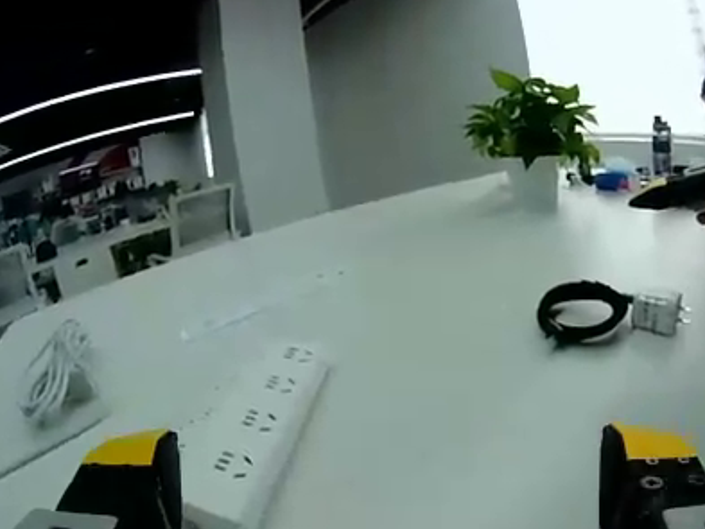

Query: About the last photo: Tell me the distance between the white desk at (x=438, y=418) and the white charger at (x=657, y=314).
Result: 22.8 cm
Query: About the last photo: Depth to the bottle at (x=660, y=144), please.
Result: 90.4 cm
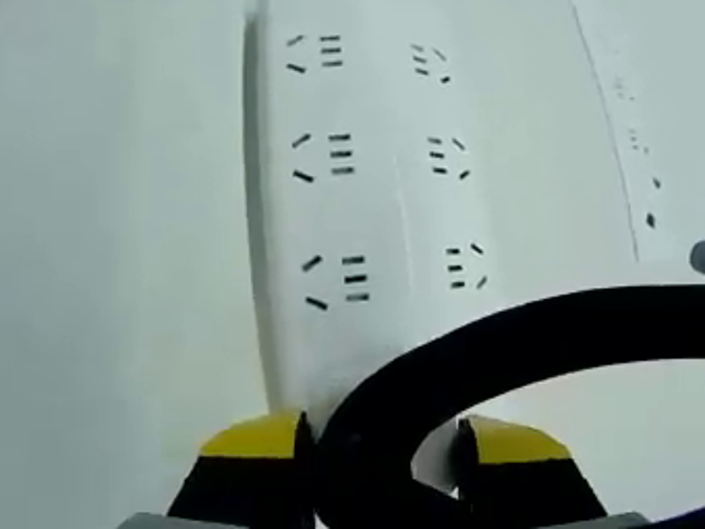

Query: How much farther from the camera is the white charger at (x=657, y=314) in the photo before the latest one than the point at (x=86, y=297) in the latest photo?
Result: 11.6 cm
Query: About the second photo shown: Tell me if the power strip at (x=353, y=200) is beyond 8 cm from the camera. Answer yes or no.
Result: yes
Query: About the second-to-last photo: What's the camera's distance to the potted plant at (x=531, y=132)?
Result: 82.5 cm
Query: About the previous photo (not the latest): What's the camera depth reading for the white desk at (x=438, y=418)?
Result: 25.9 cm
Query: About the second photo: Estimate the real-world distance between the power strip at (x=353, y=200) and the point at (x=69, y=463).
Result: 15.8 cm
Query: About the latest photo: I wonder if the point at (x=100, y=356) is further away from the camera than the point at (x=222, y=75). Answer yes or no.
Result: no
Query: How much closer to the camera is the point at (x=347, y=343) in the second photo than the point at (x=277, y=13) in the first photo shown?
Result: 268.3 cm
